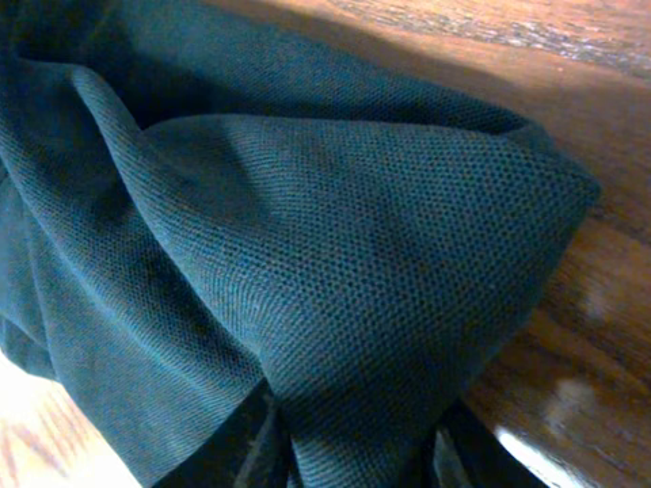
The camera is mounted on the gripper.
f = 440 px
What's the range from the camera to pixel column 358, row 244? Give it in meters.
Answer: 0.075 m.
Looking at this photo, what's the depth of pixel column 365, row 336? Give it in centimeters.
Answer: 7.2 cm.
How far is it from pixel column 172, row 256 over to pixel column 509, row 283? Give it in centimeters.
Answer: 6.7 cm.
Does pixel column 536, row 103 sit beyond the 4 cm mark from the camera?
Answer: Yes.
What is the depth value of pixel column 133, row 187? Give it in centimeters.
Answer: 9.9 cm.
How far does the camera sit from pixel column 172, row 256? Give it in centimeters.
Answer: 9.5 cm.
